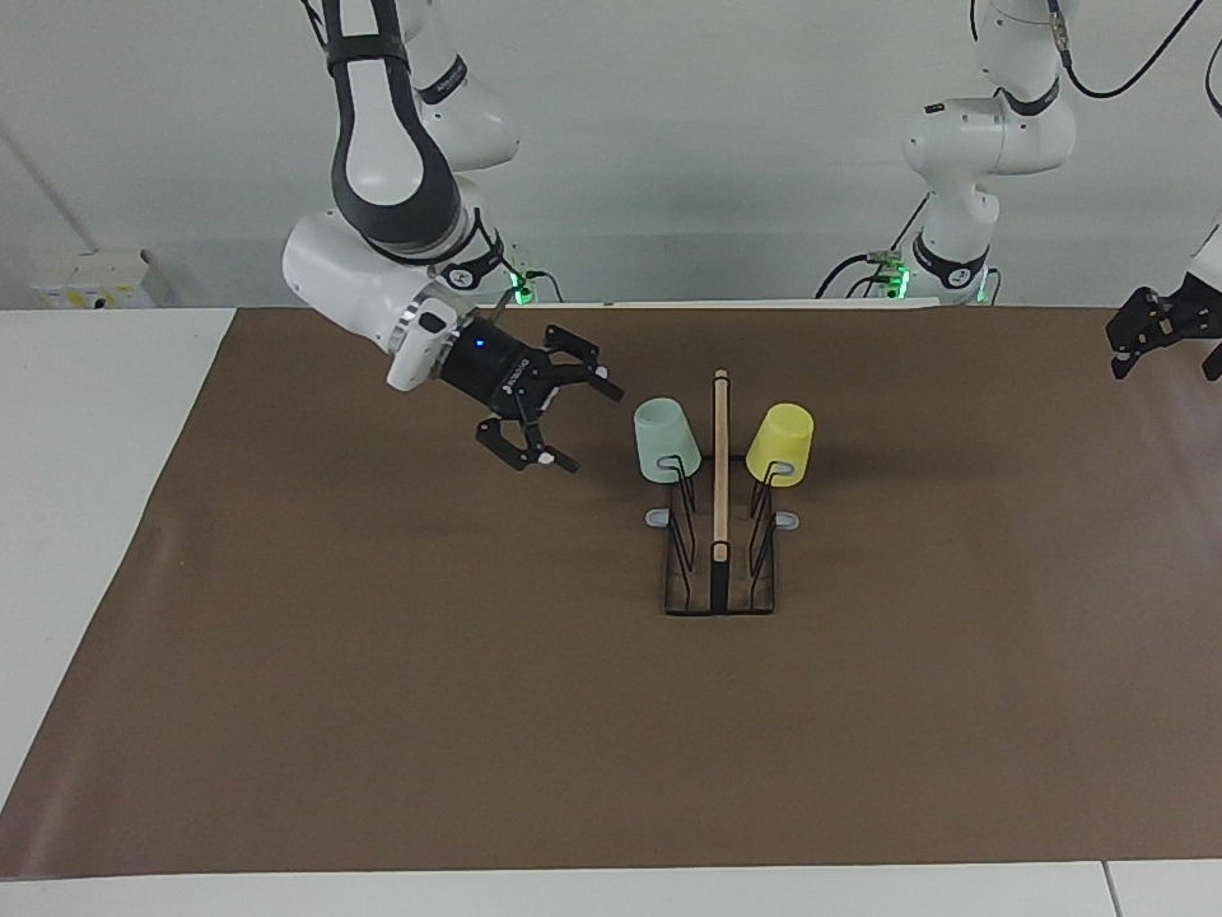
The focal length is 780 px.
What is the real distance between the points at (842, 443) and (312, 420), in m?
0.747
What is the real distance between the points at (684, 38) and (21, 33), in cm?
122.3
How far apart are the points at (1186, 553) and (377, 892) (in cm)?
101.3
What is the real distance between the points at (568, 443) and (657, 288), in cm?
104.3
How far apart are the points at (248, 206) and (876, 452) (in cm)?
155.6
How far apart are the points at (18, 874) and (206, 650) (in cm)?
25.1
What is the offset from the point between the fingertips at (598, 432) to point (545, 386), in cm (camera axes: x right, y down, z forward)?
-5.1, -4.6, -2.1
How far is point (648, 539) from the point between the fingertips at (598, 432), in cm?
23.0
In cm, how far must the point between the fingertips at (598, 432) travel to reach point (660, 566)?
23.7
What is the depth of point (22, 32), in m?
1.437
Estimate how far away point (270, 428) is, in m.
1.088
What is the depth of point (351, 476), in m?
1.047
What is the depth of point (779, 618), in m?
0.942
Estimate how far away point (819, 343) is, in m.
1.209
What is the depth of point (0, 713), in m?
0.857
